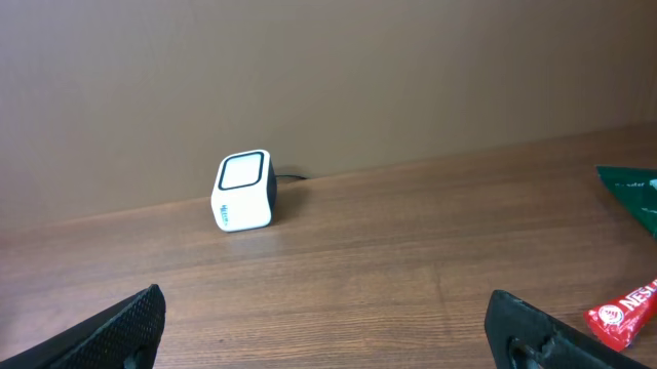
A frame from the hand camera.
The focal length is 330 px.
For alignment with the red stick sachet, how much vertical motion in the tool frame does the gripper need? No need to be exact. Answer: down: 5 inches
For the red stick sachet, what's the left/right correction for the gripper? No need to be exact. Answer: right: 9 inches
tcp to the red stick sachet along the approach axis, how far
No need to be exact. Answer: around 5 inches
